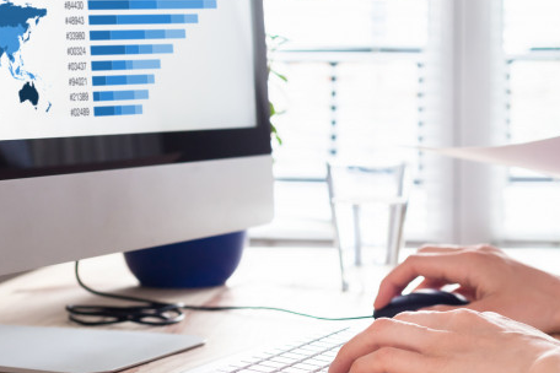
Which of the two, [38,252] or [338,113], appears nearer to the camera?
[38,252]

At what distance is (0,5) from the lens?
1.01m

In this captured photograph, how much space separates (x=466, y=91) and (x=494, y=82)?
0.09 meters

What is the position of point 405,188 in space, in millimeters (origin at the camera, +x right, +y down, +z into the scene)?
(167, 2, 1373)

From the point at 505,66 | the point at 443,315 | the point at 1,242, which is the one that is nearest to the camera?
the point at 443,315

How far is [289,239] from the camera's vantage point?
10.2ft

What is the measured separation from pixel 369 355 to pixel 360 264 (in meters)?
0.62

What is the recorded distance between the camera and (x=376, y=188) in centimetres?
136

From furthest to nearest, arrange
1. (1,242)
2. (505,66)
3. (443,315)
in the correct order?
(505,66) > (1,242) > (443,315)

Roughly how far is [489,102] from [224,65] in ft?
6.21

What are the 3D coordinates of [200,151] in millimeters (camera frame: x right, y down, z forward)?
(-91, -41, 1212)

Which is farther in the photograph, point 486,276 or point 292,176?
point 292,176

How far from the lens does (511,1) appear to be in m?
3.00

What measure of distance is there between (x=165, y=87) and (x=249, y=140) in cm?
16

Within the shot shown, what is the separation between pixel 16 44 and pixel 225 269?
1.71 feet

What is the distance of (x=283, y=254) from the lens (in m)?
1.74

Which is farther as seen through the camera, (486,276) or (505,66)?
(505,66)

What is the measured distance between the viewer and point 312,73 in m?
3.14

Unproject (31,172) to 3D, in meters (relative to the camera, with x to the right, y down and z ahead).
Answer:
(-0.24, -0.01, 1.03)

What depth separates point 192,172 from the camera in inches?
47.3

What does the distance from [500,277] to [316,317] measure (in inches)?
9.1

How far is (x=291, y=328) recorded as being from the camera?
3.71 ft

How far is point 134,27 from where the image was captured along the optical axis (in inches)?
44.5
